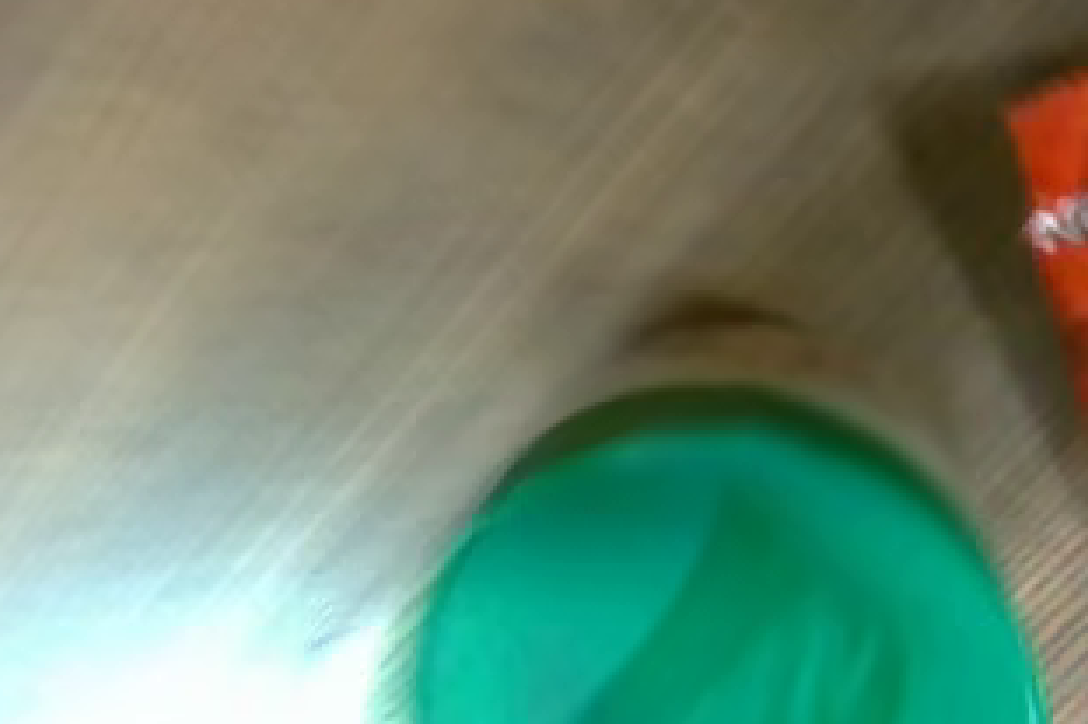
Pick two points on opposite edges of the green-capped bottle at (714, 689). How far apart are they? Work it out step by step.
True size ≈ 6.4 cm
Edges: (407, 689), (1040, 689)
Size in the image = 1040 − 407 = 633 px
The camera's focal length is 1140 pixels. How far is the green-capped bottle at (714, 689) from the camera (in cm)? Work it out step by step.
Distance from the camera = focal length × true size / size in the image = 1140 × 6.4 / 633 = 11.5 cm
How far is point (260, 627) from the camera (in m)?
0.221
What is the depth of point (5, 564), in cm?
23.3
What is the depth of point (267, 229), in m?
0.208
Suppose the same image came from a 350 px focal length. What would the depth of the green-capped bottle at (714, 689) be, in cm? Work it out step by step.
Distance from the camera = focal length × true size / size in the image = 350 × 6.4 / 633 = 3.5 cm
